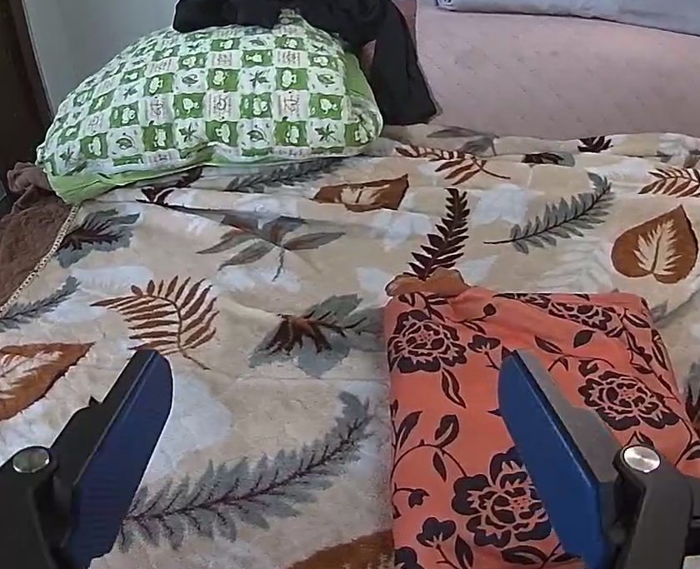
Comparing the surface at 691,346 with the surface at 511,227, the nearer to the camera is the surface at 691,346.
From the viewpoint of this photo, the surface at 320,7 is 75 cm away.
Comparing how far the surface at 208,347 and the surface at 276,233 are from the camera, the farther is the surface at 276,233.
The surface at 2,396 is at a depth of 43 cm.
The Euclidean distance from the surface at 511,227 to the surface at 99,152 measures 57 cm.
